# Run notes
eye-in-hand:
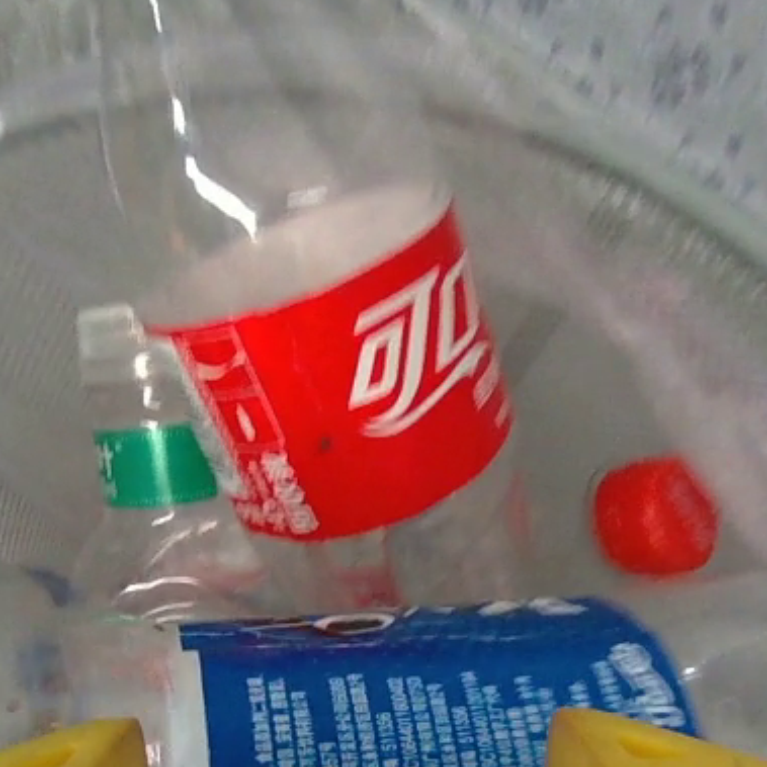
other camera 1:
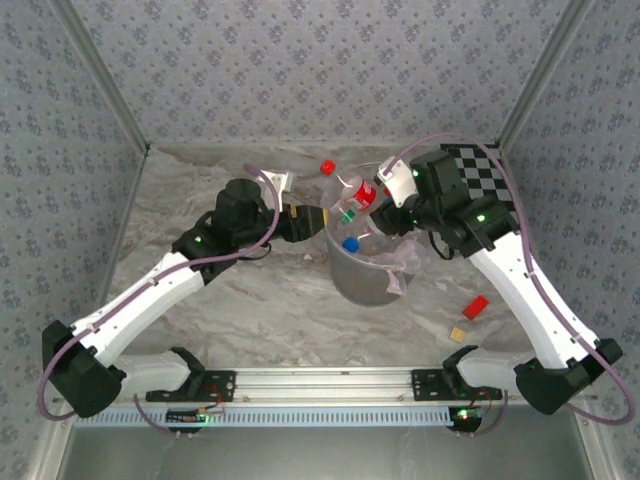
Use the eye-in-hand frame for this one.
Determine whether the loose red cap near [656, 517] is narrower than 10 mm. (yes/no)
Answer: No.
